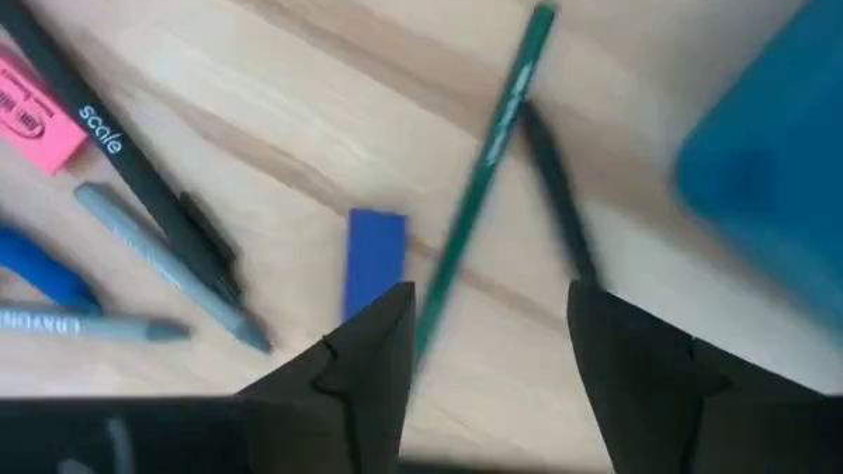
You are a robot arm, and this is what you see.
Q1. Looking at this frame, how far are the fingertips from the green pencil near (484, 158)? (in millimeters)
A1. 66 mm.

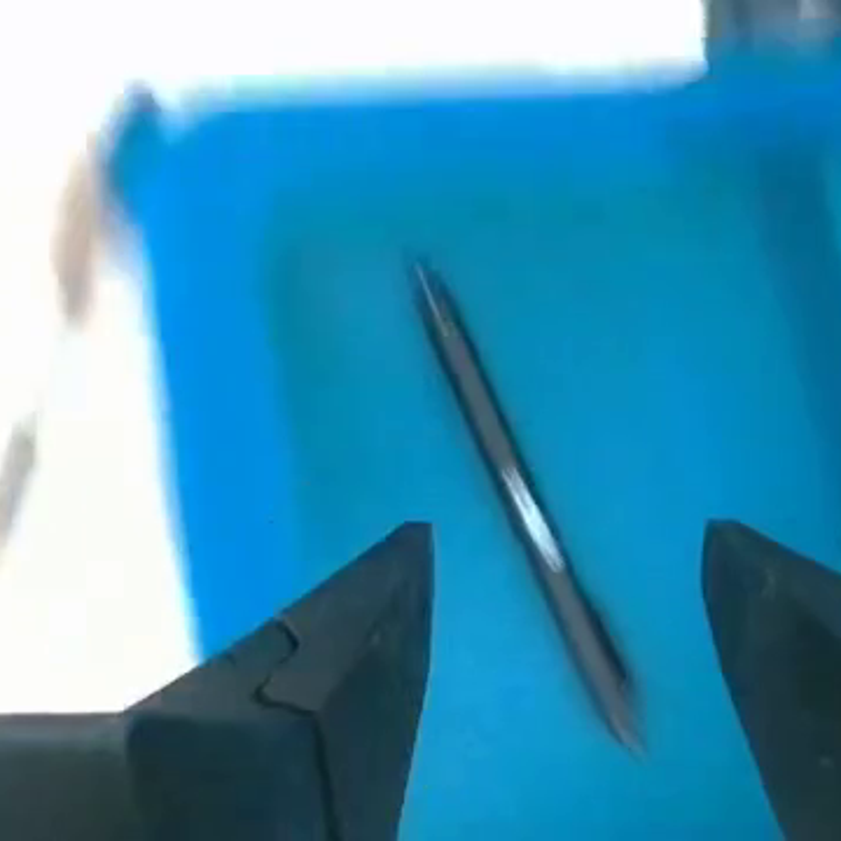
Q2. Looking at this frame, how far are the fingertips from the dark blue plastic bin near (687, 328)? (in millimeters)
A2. 120 mm.

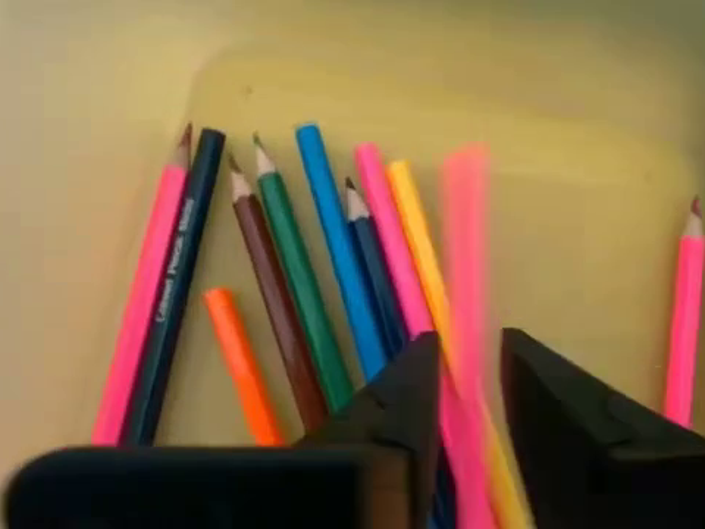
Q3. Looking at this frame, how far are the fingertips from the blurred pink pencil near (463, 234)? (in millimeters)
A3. 45 mm.

